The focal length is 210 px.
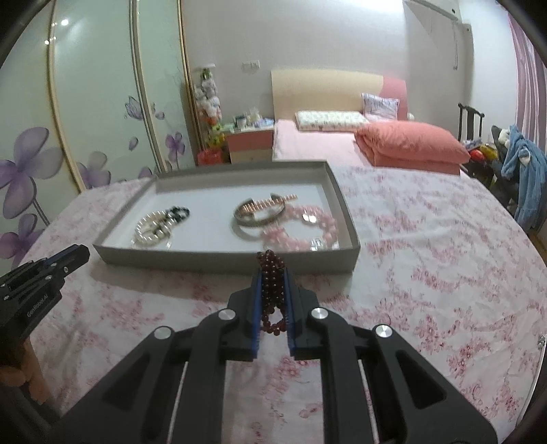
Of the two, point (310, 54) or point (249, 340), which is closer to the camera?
point (249, 340)

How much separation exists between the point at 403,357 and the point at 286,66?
2296 millimetres

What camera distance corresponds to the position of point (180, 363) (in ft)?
0.192

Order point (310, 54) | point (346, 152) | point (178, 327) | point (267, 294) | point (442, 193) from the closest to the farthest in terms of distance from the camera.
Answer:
point (267, 294), point (178, 327), point (442, 193), point (346, 152), point (310, 54)

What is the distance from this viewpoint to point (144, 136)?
4.106 ft

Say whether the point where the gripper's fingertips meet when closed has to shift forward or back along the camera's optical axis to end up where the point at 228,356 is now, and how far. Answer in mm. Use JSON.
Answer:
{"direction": "back", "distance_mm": 67}

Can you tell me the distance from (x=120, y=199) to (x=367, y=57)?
242.0cm

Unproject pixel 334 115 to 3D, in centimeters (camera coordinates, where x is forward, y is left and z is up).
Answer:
(171.5, -57.3, 99.9)

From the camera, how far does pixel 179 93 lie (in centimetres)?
164.5

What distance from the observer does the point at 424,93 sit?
1.614 metres

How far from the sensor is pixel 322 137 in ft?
4.966

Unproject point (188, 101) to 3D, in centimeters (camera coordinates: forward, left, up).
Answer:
(182.2, 88.3, 128.6)

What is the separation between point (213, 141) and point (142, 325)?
2111 millimetres

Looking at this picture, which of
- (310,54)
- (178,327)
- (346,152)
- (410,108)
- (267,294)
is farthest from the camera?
(410,108)

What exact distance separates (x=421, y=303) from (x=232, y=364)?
0.178 m

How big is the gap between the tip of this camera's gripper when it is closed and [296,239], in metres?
0.098

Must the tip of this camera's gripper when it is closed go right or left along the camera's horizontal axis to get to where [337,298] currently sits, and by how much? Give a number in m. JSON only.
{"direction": "right", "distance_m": 0.058}

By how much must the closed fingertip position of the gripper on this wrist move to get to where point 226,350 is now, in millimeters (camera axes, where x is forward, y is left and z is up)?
(-68, 17, -8)

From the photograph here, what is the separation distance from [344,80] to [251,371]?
229.5 cm

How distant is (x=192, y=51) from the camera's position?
60.67 inches

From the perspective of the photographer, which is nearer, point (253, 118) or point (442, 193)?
point (442, 193)

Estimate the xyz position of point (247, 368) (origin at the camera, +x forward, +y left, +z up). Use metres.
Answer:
(0.131, 0.019, -0.111)

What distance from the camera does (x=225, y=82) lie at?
1.793 metres

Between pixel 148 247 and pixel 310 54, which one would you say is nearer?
pixel 148 247

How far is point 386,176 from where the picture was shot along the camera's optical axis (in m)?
0.353

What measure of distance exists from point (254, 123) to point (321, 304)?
6.677 ft

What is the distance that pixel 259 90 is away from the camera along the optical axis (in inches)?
72.89
